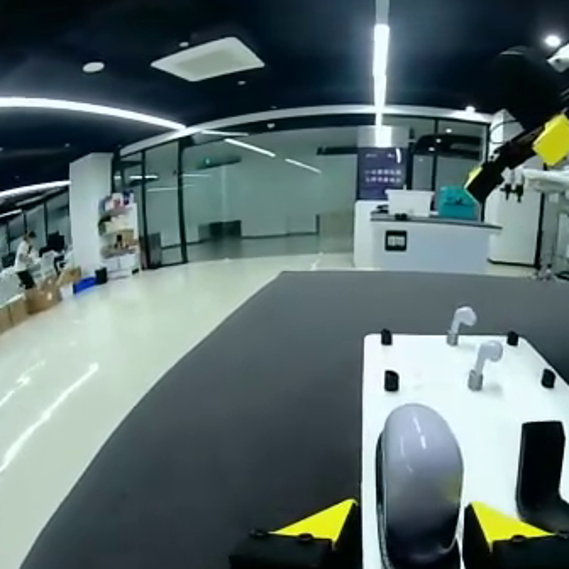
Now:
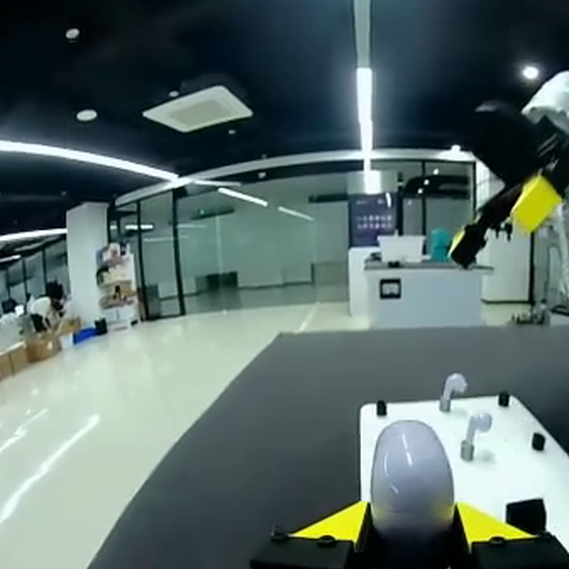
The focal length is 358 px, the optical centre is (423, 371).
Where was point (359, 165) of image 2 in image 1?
[371, 119]
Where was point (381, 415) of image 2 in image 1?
[386, 345]
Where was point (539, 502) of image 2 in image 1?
[557, 424]
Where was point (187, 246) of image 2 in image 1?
[191, 195]
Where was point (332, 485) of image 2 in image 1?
[332, 408]
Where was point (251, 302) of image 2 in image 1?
[254, 251]
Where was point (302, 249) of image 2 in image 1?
[308, 200]
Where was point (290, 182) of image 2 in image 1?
[299, 133]
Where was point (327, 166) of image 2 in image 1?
[338, 119]
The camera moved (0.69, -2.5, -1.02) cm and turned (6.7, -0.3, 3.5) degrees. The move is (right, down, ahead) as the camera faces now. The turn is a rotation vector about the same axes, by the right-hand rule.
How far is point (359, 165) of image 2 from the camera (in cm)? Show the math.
In image 1: (371, 119)
Lens distortion: too large to triangulate
Estimated depth ≈ 436.3 cm
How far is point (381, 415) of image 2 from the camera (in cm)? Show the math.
In image 1: (386, 345)
Lens distortion: small
With the camera's turn undone = (386, 345) rotated by (-6.7, 0.3, -3.5) degrees = (388, 389)
Parallax in y = 389 - 415 = -26 px
Pixels from centre = 389 - 371 = 18 px
Depth = (focal length * move down - pixels from centre * move ahead) / parallax = (358 * (-2.5) - 18 * (-1.02)) / (-26) = (-895 - (-18.36)) / (-26) = -876.64 / (-26) = 33.7 cm
